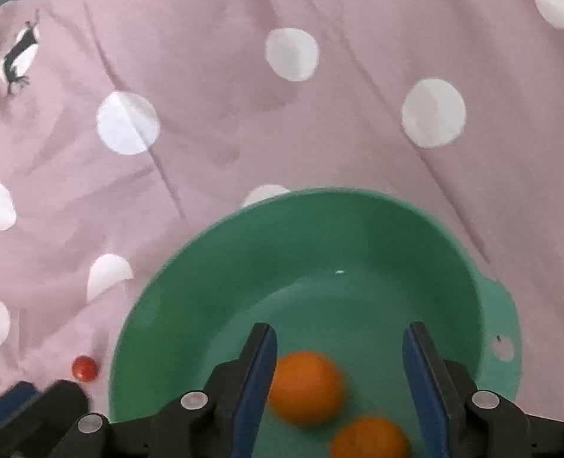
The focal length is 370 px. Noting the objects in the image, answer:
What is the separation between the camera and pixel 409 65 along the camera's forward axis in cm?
32.2

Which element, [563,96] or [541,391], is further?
[563,96]

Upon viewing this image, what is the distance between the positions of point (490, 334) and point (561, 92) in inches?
9.90

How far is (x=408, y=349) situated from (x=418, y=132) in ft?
0.89

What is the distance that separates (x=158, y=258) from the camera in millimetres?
393

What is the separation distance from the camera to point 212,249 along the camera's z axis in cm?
25.2

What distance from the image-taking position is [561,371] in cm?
17.3

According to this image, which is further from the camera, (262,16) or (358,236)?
(262,16)

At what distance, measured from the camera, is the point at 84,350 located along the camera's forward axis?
33.5 centimetres

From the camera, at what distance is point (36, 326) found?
361mm

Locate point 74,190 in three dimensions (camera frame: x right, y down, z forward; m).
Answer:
(-0.231, -0.043, 0.357)

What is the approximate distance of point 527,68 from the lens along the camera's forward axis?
0.25 m

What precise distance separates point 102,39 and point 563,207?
0.46 m

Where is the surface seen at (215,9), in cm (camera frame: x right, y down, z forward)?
(-7.9, -23.1, 33.6)

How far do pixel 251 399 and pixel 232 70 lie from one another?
0.36 meters

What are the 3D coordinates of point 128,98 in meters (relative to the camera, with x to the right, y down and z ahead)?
(-0.163, -0.133, 0.339)

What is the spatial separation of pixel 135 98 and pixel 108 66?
0.05 metres

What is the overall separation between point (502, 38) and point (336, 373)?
12.70 inches

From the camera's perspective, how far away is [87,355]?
330 millimetres

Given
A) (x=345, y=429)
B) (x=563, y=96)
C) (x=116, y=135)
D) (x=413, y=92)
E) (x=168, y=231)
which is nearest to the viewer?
(x=345, y=429)

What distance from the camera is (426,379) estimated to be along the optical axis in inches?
3.33

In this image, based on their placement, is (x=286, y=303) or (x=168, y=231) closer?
(x=286, y=303)

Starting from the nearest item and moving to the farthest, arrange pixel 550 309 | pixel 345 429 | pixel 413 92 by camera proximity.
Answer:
pixel 345 429 → pixel 550 309 → pixel 413 92
